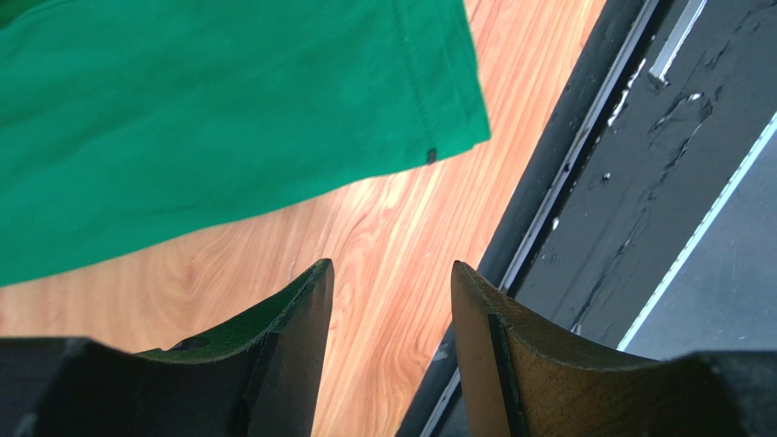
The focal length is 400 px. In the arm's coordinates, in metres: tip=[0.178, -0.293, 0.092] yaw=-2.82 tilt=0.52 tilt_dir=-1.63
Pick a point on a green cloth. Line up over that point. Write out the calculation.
Green cloth: pixel (198, 111)
Where the gripper would land: (362, 198)
Gap right in the image ≈ -0.078 m
Gap up in the image ≈ 0.051 m
Image right, in the arm's axes = (cos(yaw), sin(yaw)) = (cos(-2.82), sin(-2.82)) = (-0.949, -0.316)
Image up, in the arm's axes = (-sin(yaw), cos(yaw)) = (0.316, -0.949)
Move = gap right × image right + gap up × image up = -0.078 × (-0.949, -0.316) + 0.051 × (0.316, -0.949) = (0.090, -0.024) m
Target = tip + move = (0.178, -0.293) + (0.090, -0.024) = (0.268, -0.317) m
Distance to move = √(0.090² + (-0.024)²) = 0.093 m
Lined up to begin with (within 0.02 m)? 0.093 ≥ 0.02, so no
